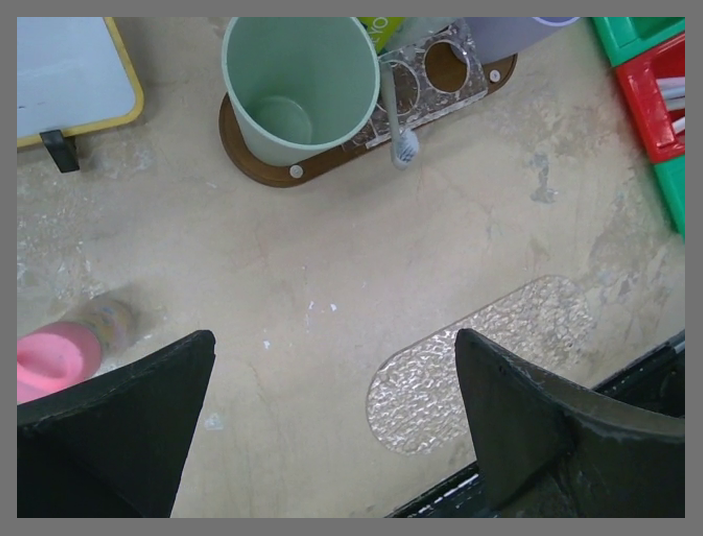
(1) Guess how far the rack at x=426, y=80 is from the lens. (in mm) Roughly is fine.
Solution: Depth: 294mm.
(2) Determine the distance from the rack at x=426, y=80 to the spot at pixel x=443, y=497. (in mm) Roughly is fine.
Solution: roughly 417mm
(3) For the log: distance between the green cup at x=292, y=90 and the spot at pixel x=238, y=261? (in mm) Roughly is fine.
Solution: Around 153mm, point to point.
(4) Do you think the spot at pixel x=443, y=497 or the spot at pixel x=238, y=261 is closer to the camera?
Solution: The nearer one is the spot at pixel x=238, y=261.
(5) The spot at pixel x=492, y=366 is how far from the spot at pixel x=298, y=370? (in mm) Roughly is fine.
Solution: Close to 303mm.
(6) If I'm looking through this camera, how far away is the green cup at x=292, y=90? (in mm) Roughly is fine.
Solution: About 326mm.
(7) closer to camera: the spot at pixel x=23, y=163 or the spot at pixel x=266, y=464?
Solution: The spot at pixel x=23, y=163, by the look of it.
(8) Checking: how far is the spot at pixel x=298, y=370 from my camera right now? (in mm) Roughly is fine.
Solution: Roughly 388mm.
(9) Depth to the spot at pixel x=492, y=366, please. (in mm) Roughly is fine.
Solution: I'd estimate 109mm.
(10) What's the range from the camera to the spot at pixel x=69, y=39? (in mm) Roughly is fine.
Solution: About 271mm from the camera.
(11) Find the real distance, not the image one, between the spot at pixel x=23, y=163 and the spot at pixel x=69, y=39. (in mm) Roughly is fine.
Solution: About 107mm, straight-line.
